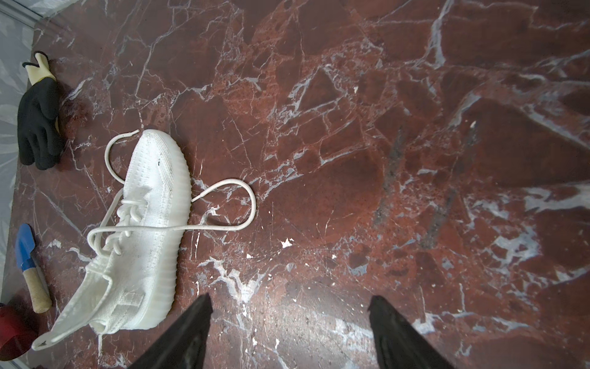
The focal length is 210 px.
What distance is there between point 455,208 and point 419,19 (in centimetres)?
16.4

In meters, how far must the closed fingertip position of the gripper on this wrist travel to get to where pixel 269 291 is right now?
0.150

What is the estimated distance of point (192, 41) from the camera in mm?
301

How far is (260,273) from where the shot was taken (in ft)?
0.776

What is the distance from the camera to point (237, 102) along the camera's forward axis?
26.4 centimetres

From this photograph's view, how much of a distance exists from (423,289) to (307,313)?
0.110 m

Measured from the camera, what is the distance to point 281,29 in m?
0.246

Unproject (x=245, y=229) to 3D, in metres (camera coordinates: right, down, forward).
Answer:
(-0.050, 0.048, 0.248)

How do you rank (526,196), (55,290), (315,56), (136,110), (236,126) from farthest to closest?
(55,290) → (136,110) → (236,126) → (315,56) → (526,196)

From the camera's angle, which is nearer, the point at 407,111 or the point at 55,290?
the point at 407,111

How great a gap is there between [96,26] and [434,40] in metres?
0.571

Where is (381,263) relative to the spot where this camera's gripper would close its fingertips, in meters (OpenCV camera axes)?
(0.087, 0.017, 0.097)

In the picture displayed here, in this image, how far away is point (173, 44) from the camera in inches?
12.43

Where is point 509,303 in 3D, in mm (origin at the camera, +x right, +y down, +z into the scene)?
(168, 83, 157)

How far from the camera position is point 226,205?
261 millimetres

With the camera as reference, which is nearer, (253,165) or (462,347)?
(462,347)

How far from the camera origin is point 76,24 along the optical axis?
42.9 centimetres

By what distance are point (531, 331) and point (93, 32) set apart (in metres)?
0.718

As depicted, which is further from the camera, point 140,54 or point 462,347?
point 140,54

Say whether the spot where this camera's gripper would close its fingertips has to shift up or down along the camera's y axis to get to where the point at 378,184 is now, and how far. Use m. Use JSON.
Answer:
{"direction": "up", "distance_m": 0.052}

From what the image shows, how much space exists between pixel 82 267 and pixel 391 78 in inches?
21.49

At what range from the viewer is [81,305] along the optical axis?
0.229 metres

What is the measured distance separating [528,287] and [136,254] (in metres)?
0.372

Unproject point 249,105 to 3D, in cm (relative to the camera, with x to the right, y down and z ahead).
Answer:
(-4.8, -9.2, 25.7)

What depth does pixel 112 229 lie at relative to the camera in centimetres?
24.6

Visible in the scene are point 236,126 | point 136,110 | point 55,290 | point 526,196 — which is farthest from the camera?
point 55,290

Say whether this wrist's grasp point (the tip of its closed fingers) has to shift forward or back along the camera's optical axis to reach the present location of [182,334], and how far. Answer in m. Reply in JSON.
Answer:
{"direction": "back", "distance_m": 0.023}
